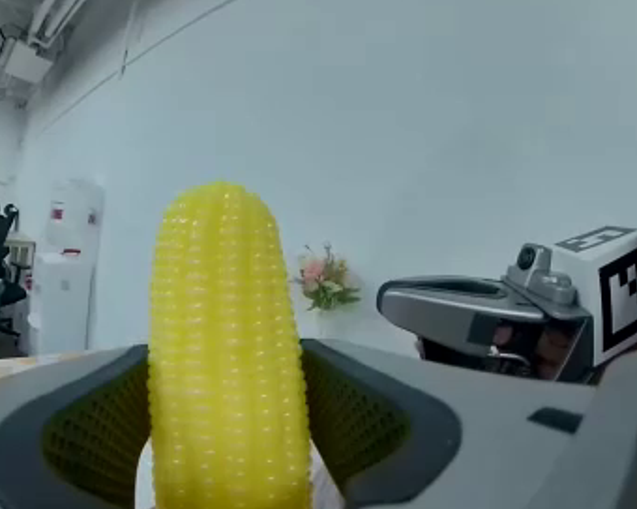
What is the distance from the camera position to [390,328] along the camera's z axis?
2.246ft

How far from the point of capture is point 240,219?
96mm

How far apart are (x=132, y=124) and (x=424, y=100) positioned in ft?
4.681

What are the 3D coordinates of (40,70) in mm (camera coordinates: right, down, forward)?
(-3196, -2223, 1817)

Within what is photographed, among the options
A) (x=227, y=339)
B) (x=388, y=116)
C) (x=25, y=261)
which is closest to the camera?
(x=227, y=339)

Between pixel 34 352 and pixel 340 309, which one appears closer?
pixel 340 309

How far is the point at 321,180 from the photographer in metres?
0.771

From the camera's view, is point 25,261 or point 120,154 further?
point 25,261

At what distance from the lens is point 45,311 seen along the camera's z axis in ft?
3.417

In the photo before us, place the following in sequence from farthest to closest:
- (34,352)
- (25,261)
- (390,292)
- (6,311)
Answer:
(25,261) > (6,311) > (34,352) > (390,292)

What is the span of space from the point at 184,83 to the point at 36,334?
161.6 centimetres

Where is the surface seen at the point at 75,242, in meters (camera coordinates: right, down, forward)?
(-1.339, -0.024, 1.202)

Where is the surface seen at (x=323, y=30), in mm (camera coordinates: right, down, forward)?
(64, -701, 762)

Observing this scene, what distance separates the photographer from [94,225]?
128.8 cm

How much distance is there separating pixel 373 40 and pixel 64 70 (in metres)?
3.750

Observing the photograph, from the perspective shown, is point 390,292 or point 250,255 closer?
point 250,255

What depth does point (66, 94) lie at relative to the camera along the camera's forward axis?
1848 millimetres

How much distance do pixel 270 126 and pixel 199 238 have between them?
33.91 inches

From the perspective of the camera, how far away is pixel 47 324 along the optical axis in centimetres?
105.6

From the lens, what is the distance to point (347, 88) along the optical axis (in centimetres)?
73.9

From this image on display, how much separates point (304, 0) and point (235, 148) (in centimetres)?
60.6

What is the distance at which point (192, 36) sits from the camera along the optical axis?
3.370 feet

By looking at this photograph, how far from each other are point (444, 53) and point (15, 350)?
2.835 m
